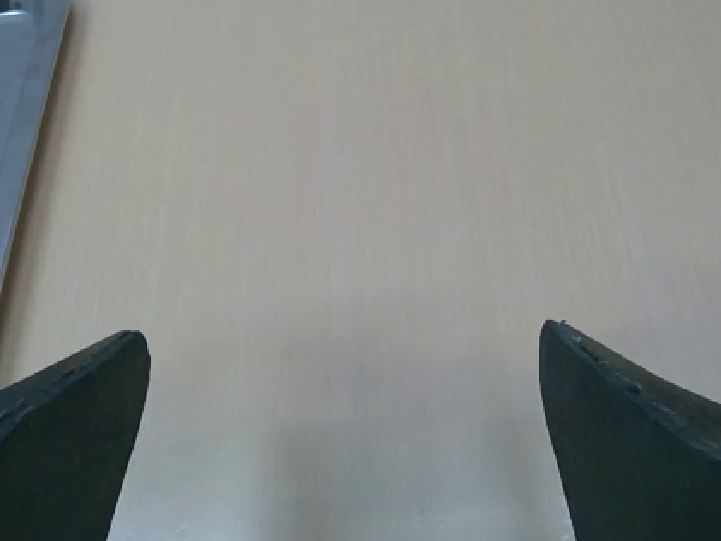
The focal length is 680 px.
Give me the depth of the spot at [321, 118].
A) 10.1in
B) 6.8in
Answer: A
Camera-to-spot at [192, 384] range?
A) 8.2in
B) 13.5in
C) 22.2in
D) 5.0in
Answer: A
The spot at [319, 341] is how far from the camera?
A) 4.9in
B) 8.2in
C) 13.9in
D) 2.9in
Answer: B
